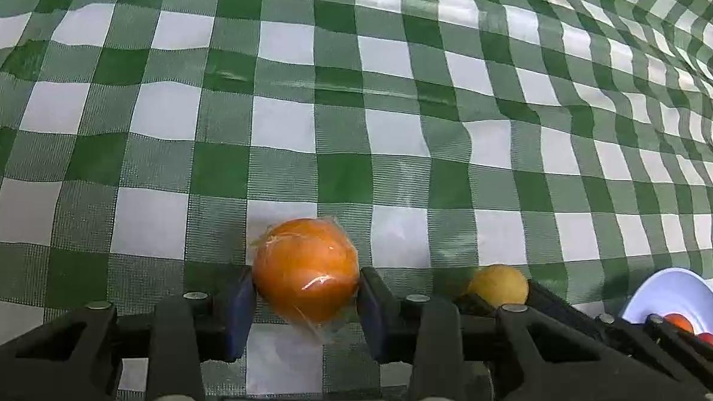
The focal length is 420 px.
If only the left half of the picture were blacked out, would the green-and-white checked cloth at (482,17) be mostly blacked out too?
No.

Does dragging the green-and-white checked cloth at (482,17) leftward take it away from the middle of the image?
No.

